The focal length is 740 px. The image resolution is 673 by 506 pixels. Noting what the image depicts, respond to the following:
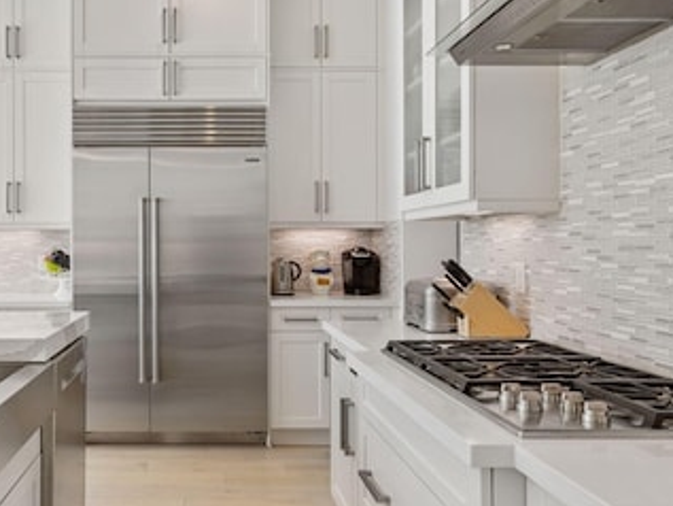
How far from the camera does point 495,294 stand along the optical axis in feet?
9.71

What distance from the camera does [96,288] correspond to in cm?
407

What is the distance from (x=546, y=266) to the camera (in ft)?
8.41

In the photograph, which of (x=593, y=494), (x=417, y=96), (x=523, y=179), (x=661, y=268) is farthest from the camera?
(x=417, y=96)

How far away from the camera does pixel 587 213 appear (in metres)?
2.31

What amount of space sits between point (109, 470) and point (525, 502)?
2892mm

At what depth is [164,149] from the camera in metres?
4.12

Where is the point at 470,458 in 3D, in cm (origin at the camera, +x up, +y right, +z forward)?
(-33, 21, 126)

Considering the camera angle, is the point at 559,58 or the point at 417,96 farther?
the point at 417,96

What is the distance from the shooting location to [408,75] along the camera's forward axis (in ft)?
9.86

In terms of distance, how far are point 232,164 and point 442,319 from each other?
5.90 ft

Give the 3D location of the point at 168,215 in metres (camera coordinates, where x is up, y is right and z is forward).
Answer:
(0.21, -0.96, 4.12)

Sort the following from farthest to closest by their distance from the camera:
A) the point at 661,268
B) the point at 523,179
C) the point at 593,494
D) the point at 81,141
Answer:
the point at 81,141, the point at 523,179, the point at 661,268, the point at 593,494

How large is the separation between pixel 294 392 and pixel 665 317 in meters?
2.69

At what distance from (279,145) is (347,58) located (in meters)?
0.67

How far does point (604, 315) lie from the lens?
2.21 metres

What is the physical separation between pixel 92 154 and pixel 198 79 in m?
0.75

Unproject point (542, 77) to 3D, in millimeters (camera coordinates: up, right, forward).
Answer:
(546, 623, 2431)

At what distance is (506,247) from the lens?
2889 millimetres

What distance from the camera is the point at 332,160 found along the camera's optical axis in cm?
453

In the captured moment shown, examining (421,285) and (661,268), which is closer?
(661,268)

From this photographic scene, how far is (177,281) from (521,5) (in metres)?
2.88

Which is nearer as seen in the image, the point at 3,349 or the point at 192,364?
the point at 3,349
